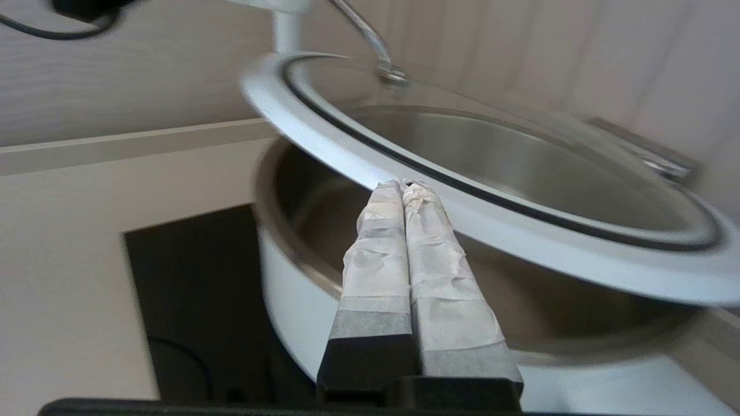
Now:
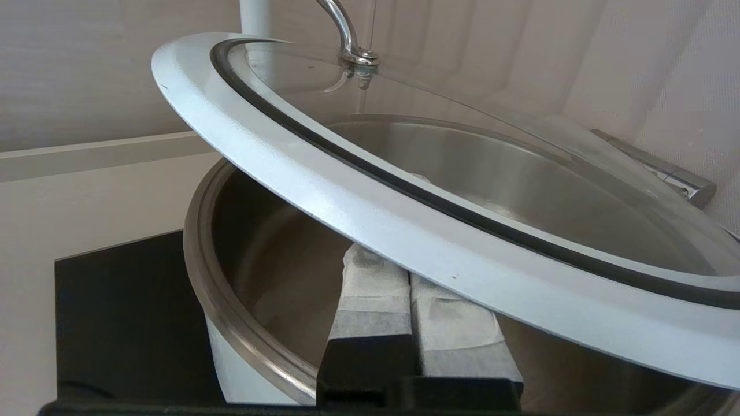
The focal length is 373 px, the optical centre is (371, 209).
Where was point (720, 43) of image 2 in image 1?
[706, 41]
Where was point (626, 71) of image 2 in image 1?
[625, 66]
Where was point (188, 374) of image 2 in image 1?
[249, 322]
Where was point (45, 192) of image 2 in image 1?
[104, 175]
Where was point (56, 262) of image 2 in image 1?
[124, 234]
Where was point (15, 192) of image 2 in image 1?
[79, 175]
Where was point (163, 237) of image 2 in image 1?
[212, 214]
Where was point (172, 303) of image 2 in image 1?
[227, 267]
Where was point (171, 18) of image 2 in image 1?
[210, 19]
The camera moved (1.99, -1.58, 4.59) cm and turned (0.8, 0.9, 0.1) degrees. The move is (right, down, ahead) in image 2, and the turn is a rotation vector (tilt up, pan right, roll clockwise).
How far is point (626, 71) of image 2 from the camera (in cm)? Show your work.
Match in image 1: (625, 66)
Lens distortion: small
With the camera's turn undone = (625, 66) rotated by (-0.8, -0.9, -0.1) degrees = (615, 73)
Disparity in x = 615 - 626 = -11 px
Pixels from centre = 615 - 371 = 244 px
Depth = (focal length * move right - pixels from centre * move ahead) / disparity = (373 * 1.99 - 244 * 4.59) / (-11) = (742.27 - 1119.96) / (-11) = -377.69 / (-11) = 34.3 cm
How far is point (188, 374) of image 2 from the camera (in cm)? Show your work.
Match in image 1: (249, 322)
Lens distortion: small
With the camera's turn undone = (249, 322) rotated by (-0.8, -0.9, -0.1) degrees = (242, 329)
Disparity in x = 242 - 188 = 54 px
Pixels from centre = 242 - 371 = -129 px
Depth = (focal length * move right - pixels from centre * move ahead) / disparity = (373 * 1.99 - (-129) * 4.59) / 54 = (742.27 - (-592.11)) / 54 = 1334.38 / 54 = 24.7 cm
